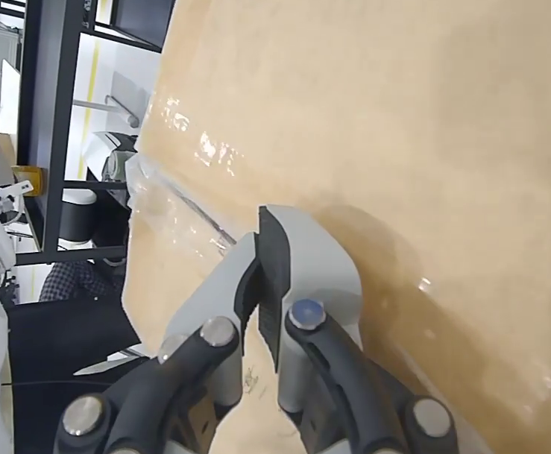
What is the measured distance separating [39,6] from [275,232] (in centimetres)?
90.2

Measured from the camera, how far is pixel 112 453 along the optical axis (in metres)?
0.056

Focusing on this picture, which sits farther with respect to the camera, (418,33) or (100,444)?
(418,33)

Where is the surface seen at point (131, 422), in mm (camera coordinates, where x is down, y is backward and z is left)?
(34, -62, 25)

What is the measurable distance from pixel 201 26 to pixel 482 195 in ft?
0.460

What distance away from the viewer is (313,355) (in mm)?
73

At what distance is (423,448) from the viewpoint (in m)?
0.062

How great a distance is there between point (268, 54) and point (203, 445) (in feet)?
0.403

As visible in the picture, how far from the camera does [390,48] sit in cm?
9.4

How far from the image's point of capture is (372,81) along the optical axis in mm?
98

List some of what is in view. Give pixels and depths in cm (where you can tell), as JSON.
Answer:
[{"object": "glossy tape", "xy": [180, 194]}, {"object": "box", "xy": [478, 119], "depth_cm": 7.8}]

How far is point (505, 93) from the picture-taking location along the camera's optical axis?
74 mm

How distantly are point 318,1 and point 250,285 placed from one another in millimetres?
93

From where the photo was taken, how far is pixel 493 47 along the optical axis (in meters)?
0.076

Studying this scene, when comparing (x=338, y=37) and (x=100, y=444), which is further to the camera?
(x=338, y=37)

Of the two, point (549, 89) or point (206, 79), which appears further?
point (206, 79)

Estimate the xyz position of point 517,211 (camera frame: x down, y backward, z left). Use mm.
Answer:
(-3, -75, -51)

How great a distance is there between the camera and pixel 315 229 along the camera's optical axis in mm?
98
